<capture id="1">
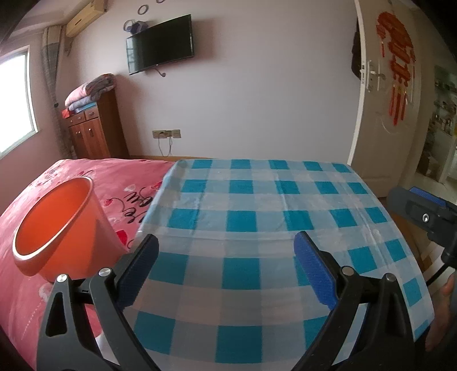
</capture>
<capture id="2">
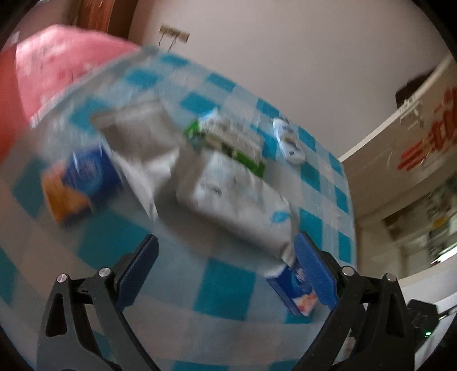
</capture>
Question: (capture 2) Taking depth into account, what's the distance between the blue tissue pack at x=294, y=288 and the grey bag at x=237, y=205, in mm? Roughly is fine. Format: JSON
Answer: {"result_mm": 108}

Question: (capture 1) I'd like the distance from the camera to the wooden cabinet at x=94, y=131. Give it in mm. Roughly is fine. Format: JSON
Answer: {"result_mm": 1499}

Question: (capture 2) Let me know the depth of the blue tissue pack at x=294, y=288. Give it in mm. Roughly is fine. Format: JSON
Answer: {"result_mm": 149}

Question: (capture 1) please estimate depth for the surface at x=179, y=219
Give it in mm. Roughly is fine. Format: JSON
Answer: {"result_mm": 330}

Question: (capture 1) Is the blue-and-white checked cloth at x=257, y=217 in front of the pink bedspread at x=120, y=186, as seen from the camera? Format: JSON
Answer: {"result": true}

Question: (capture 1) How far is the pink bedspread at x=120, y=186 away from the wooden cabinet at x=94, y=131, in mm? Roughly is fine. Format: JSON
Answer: {"result_mm": 1492}

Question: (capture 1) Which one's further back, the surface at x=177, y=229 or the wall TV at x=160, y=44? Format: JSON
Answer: {"result": "wall TV at x=160, y=44"}

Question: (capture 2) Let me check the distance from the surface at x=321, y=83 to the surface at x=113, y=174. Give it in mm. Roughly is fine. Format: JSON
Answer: {"result_mm": 1348}

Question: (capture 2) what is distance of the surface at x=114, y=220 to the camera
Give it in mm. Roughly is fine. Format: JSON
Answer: {"result_mm": 127}

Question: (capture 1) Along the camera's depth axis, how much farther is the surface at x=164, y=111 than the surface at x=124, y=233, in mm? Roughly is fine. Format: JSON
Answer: {"result_mm": 1088}

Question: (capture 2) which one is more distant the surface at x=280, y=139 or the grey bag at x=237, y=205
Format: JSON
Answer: {"result": "surface at x=280, y=139"}

